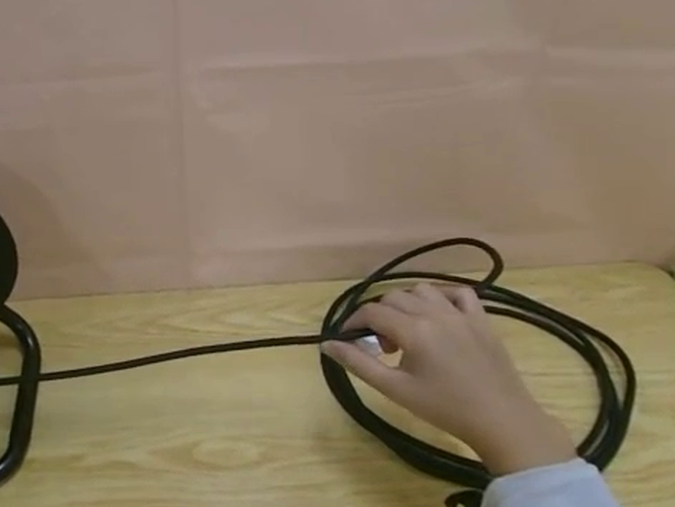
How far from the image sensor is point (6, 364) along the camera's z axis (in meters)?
0.59

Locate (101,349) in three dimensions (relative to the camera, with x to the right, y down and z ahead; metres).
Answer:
(-0.223, 0.103, 0.632)

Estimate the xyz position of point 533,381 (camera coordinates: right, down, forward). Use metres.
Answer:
(0.170, 0.127, 0.694)

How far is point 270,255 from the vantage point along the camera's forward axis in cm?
74.7

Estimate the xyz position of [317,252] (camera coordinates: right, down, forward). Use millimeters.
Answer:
(-23, -1, 768)

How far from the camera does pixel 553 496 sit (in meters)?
0.43

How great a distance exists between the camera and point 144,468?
54.8cm

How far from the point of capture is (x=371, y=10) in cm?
55.3

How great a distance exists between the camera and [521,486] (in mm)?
438

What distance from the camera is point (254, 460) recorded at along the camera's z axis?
57.0 cm

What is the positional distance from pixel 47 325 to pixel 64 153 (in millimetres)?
198

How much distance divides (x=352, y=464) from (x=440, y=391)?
0.16 m

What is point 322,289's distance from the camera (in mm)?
736

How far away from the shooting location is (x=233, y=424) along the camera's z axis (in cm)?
59.5
